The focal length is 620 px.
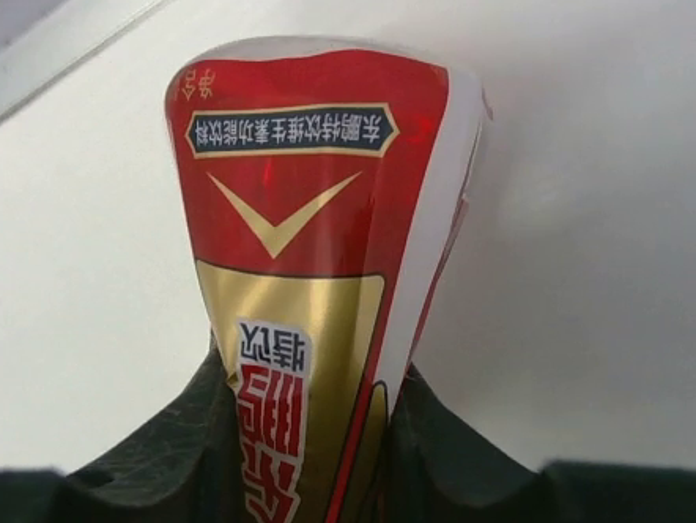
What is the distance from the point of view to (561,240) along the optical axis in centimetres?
15.8

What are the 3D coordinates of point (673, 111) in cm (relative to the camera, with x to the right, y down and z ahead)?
(7.6, -3.5, 14.9)

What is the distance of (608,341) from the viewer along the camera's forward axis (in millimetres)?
157

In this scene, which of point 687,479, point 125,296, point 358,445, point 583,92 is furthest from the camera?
point 125,296

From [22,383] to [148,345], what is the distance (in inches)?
2.30

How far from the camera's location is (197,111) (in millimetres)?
107

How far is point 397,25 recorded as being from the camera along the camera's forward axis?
6.57 inches

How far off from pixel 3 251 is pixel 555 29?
0.191 m

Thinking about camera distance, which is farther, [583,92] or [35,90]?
[35,90]

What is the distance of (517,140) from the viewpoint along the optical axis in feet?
0.524

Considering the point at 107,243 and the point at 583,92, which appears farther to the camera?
the point at 107,243

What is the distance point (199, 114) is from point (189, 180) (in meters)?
0.011

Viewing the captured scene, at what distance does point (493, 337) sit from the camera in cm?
16.5

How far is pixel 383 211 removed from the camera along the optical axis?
0.318 ft

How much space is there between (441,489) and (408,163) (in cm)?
7.1

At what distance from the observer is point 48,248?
8.25 inches

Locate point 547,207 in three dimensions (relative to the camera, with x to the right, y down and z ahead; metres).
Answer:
(0.050, -0.014, 0.159)

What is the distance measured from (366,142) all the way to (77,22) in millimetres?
151

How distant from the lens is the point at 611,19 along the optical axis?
151 mm

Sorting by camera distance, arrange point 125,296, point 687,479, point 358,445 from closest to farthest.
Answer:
1. point 687,479
2. point 358,445
3. point 125,296

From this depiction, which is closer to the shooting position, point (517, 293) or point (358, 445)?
point (358, 445)

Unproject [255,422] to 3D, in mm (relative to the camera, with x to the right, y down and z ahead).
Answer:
(-15, 26, 99)

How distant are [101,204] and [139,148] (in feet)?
0.076
